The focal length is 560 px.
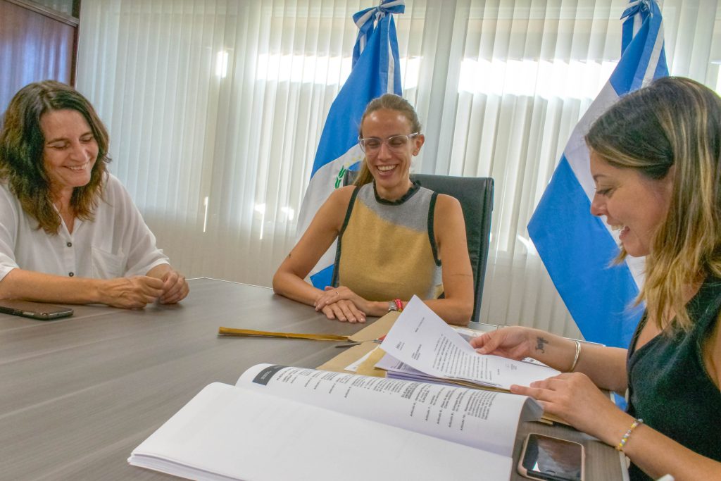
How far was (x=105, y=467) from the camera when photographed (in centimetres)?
53

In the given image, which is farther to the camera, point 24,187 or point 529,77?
point 529,77

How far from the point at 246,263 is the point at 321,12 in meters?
1.72

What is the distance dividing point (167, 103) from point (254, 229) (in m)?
1.14

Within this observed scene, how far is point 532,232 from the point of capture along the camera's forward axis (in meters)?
2.47

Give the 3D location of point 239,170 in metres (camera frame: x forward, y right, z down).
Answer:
(3.84, -0.83, -0.48)

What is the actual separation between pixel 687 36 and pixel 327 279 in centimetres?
223

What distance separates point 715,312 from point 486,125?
8.63ft

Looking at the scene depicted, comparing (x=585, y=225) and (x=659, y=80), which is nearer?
(x=659, y=80)

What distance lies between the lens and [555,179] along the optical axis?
2.45m

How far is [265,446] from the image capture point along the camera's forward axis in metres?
0.55

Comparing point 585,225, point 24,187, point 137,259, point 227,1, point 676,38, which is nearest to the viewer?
point 24,187

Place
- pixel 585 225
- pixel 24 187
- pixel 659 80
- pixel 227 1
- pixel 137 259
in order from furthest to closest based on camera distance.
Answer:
pixel 227 1 → pixel 585 225 → pixel 137 259 → pixel 24 187 → pixel 659 80

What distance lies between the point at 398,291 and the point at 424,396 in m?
1.13

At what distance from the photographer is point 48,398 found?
685mm

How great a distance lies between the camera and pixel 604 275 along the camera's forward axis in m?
2.34

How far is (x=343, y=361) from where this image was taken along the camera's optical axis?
3.06 ft

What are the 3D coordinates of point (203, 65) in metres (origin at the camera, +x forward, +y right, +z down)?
(3.88, -1.09, -1.21)

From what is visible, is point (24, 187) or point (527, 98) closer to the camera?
point (24, 187)

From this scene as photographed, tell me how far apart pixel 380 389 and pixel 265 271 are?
3154 mm

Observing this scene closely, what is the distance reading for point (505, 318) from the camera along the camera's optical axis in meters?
3.21

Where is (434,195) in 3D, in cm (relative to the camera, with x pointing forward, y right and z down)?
(188, 25, -15)

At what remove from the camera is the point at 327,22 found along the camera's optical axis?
140 inches
